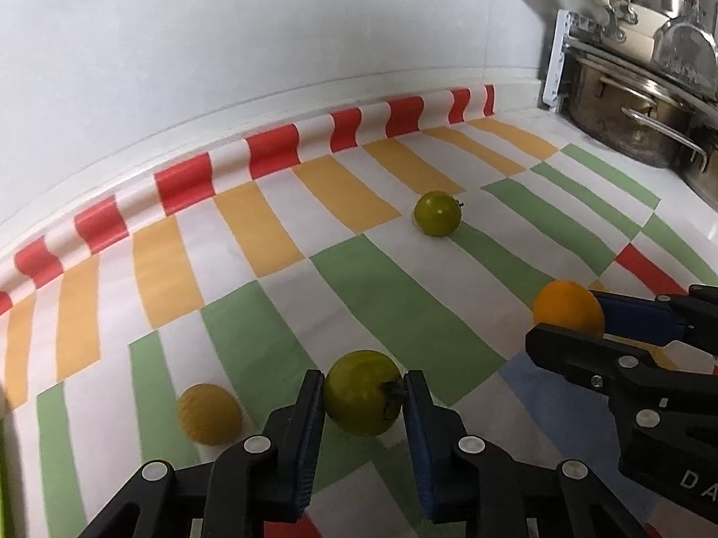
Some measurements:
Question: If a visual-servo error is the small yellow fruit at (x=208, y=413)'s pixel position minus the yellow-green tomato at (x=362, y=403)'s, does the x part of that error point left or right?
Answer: Left

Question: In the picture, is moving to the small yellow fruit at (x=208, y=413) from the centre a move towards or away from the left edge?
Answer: Towards

